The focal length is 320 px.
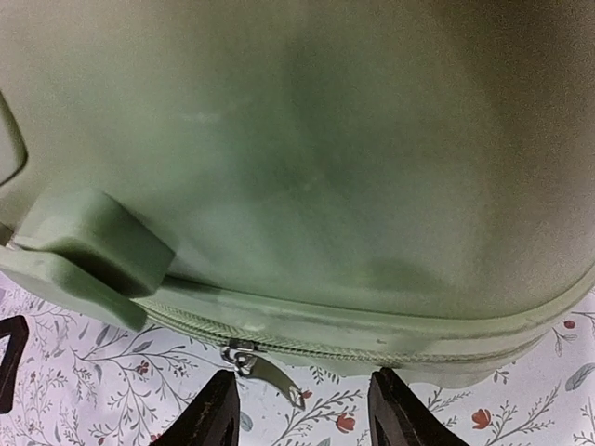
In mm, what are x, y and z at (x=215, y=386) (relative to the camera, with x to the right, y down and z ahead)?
(-24, 46, 79)

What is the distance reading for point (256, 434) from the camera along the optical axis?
17.7 centimetres

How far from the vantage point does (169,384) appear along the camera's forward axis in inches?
8.81

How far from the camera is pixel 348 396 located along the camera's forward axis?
17.4cm

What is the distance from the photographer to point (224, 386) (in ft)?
0.265

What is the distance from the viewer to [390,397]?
0.073m

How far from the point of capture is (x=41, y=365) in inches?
11.82

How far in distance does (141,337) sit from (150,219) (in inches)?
10.36

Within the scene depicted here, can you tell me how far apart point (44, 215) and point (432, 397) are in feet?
0.648

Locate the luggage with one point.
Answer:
(307, 167)

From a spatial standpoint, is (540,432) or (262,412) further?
(262,412)

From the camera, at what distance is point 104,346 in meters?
0.279

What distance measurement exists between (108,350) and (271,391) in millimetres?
199

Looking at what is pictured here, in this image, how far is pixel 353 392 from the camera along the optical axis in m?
0.174

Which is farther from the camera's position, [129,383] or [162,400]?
[129,383]

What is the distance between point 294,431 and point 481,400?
0.115 metres

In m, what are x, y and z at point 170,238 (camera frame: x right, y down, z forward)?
(-0.029, 0.004, 0.066)

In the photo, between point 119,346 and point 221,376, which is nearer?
point 221,376
